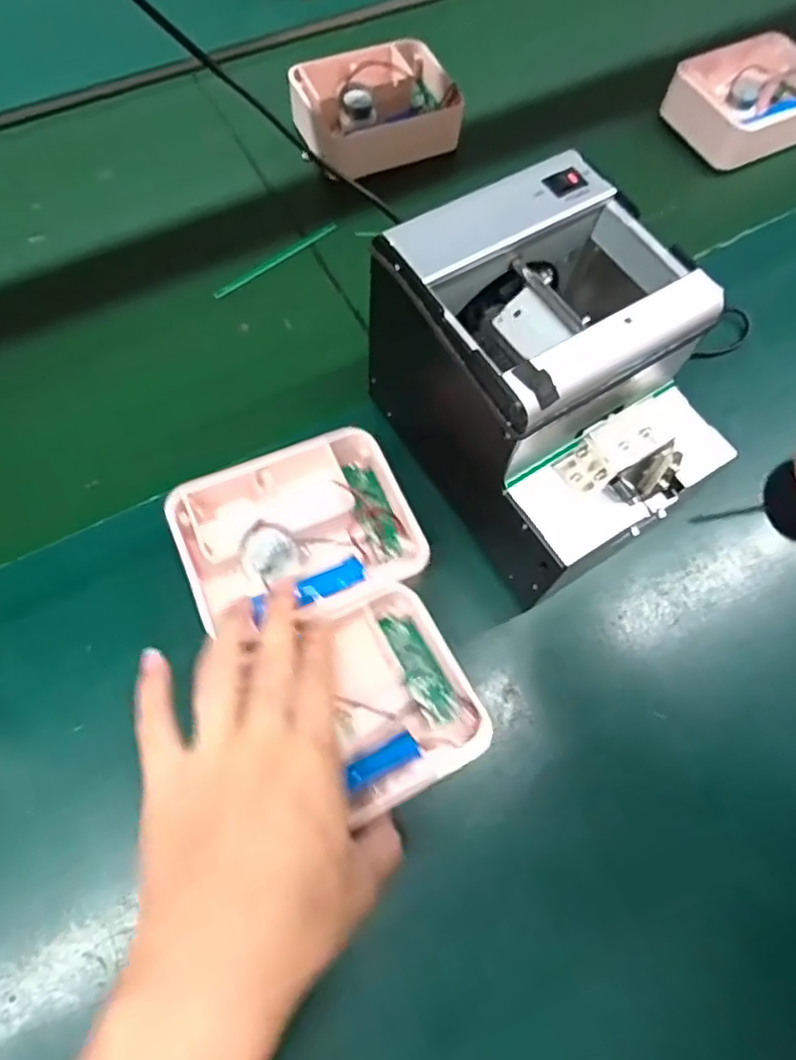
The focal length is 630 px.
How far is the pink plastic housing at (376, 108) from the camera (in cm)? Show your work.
Edges: (296, 129), (459, 90)
Physical size ≈ 14.5 cm
Size in the image = √((459 − 296)² + (129 − 90)²) = 168 px
Depth = focal length × physical size ÷ size in the image = 630 × 14.5 ÷ 168 = 54.4 cm
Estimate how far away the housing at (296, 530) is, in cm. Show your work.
Edges: (184, 569), (403, 494)
Physical size ≈ 13.6 cm
Size in the image = √((403 − 184)² + (569 − 494)²) = 231 px
Depth = focal length × physical size ÷ size in the image = 630 × 13.6 ÷ 231 = 37.1 cm
